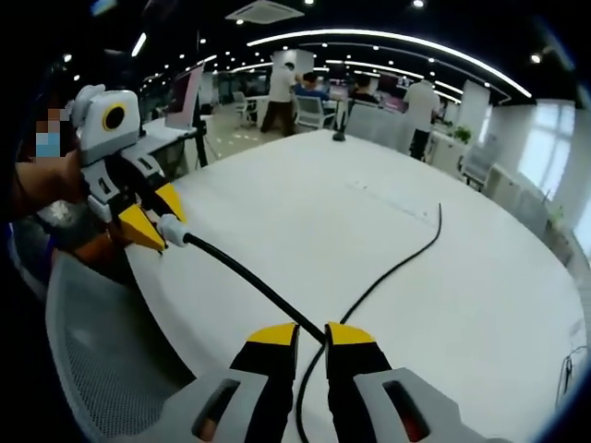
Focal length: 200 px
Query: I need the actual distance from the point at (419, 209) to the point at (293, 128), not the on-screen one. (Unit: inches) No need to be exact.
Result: Close to 132 in.
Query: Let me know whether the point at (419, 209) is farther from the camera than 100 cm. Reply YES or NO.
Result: NO.
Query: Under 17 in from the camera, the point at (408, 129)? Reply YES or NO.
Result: NO.
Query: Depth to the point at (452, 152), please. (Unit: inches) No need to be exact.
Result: The point at (452, 152) sits about 90 in away.
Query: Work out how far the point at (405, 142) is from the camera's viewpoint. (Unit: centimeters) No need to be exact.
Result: Roughly 99 cm.
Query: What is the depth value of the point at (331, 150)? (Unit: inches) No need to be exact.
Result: It's about 32 in away.
